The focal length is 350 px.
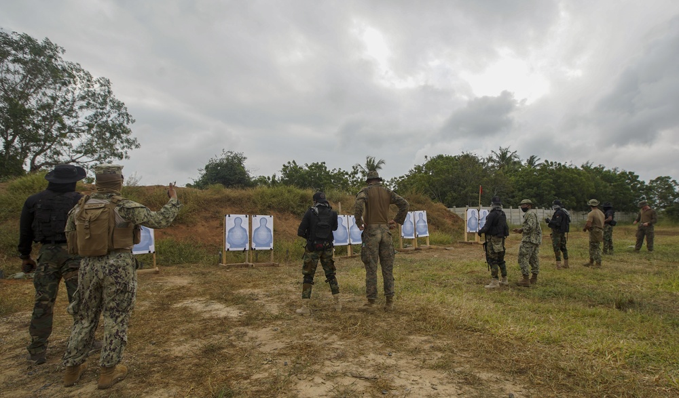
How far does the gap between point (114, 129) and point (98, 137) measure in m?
0.90

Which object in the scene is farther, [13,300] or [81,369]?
[13,300]

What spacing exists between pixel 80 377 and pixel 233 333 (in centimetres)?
151

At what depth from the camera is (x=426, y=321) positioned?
4562 mm

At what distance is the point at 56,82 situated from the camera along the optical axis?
17.7 meters

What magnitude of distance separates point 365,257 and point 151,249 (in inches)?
271

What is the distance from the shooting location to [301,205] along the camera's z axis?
1741 centimetres

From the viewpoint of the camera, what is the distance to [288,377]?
117 inches

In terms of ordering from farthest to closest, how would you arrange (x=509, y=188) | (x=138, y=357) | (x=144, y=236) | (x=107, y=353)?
(x=509, y=188), (x=144, y=236), (x=138, y=357), (x=107, y=353)

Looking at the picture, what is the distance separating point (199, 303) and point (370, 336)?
3277 millimetres

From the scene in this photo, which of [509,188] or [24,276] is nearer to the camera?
[24,276]

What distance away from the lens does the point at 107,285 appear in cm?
304

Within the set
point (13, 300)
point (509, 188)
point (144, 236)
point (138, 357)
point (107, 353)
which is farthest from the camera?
point (509, 188)

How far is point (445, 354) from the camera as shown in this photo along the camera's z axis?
11.5 feet

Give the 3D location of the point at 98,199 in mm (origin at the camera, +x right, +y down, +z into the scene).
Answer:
(-2157, 6, 3170)

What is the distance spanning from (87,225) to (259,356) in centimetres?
196

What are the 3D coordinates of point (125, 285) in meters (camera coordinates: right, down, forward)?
(-1.87, 0.76, 3.10)

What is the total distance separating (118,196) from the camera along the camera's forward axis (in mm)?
3283

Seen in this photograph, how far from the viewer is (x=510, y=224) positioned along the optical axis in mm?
27359

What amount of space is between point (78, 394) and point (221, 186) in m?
15.6

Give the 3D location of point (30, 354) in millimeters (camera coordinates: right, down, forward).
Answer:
(-3101, 1569, 3555)

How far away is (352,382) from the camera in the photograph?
2910 mm

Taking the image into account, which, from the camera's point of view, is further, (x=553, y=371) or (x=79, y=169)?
(x=79, y=169)
